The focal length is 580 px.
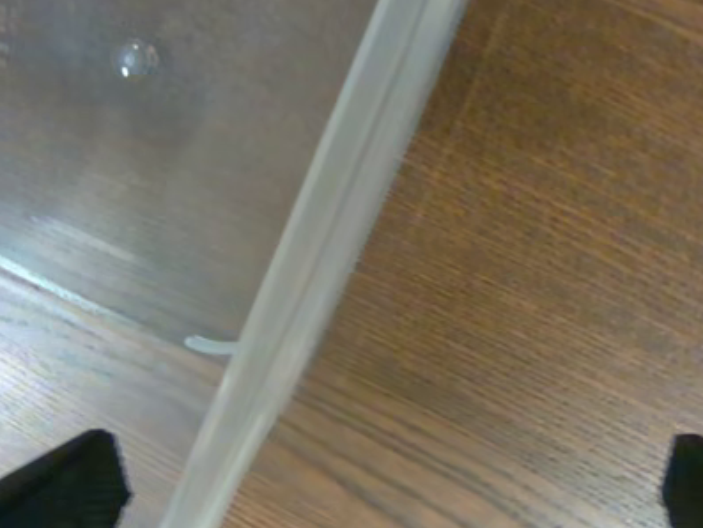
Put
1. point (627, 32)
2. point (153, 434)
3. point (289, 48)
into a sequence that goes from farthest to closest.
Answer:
point (153, 434)
point (289, 48)
point (627, 32)

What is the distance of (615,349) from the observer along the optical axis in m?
0.157

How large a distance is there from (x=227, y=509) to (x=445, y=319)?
0.313 feet

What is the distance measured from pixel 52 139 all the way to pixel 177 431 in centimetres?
10.2

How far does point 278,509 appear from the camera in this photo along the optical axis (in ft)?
0.612

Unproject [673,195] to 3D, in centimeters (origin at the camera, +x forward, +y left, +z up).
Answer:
(14.9, -8.7, 1.8)

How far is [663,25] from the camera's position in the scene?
144mm

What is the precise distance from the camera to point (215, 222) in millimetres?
179

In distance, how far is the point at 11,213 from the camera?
0.639 feet

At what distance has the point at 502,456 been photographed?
0.168 metres

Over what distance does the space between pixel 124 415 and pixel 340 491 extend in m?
0.075

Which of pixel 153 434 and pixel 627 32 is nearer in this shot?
pixel 627 32

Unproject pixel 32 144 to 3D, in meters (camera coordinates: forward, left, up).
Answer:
(0.190, 0.102, 0.039)

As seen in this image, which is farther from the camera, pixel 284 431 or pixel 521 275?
pixel 284 431

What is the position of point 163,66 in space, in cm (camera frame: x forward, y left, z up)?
(17.6, 5.7, 6.0)

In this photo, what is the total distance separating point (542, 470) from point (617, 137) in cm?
9.7

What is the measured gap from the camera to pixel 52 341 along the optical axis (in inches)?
7.77

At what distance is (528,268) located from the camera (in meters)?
0.160

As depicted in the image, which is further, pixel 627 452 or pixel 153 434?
pixel 153 434

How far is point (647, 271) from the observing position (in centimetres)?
15.2

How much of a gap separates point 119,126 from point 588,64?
0.140 m

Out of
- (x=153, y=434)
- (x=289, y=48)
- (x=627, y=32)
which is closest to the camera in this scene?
(x=627, y=32)
